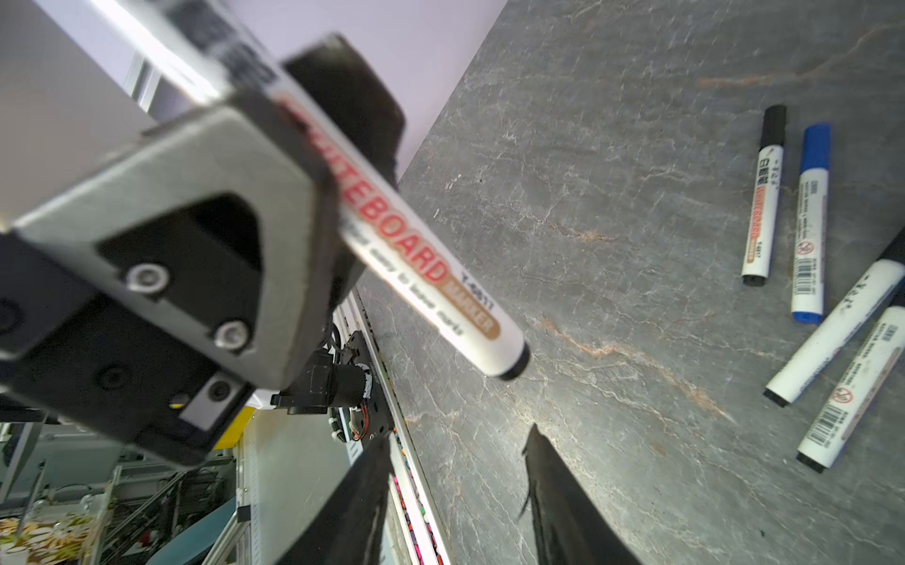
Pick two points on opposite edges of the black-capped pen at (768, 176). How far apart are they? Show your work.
Real size ≈ 14.0 cm
Endpoints: (753, 286), (778, 104)
Size in the image = sqrt((778 - 753)^2 + (286 - 104)^2) = 184 px
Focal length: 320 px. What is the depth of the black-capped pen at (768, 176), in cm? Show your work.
Depth = focal length * real size / size in the image = 320 * 14.0 / 184 = 24.3 cm
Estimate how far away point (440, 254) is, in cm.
6.4
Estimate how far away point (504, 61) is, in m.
0.524
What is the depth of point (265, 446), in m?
0.735
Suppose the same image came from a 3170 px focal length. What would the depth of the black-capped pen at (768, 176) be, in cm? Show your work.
Depth = focal length * real size / size in the image = 3170 * 14.0 / 184 = 241.2 cm
